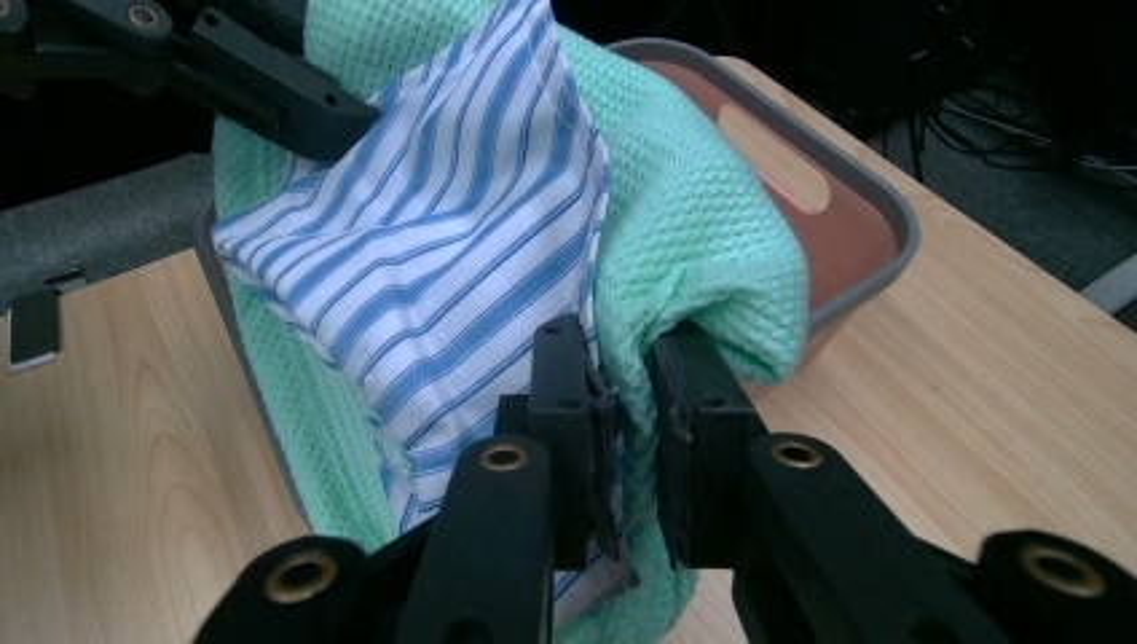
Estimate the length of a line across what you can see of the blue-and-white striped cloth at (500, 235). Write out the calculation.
Real size ~ 6.4 cm
Edge pixels: (327, 359), (608, 158)
Size in the image = sqrt((608 - 327)**2 + (359 - 158)**2) = 345 px
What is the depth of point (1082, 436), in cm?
29.3
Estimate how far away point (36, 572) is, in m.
0.243
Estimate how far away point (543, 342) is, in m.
0.092
